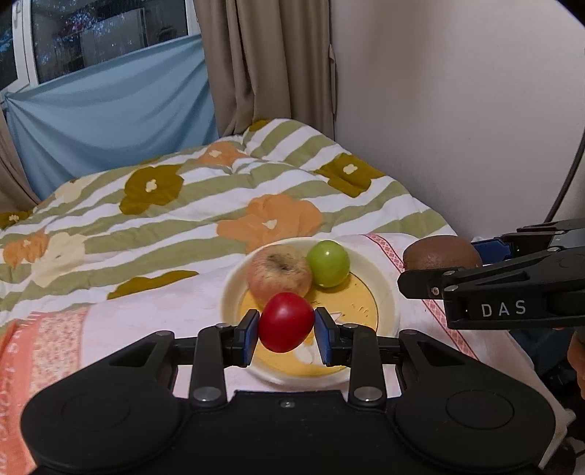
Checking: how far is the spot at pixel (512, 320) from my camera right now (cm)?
Roughly 7.7 centimeters.

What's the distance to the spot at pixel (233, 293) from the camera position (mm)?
Roughly 312 millimeters.

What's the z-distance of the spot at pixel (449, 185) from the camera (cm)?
Roughly 84.0 centimeters.

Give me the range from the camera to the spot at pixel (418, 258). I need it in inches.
Roughly 6.5 inches.

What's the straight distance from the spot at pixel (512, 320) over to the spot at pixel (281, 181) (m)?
Roughly 0.796 meters.

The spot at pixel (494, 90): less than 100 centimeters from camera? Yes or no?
Yes.

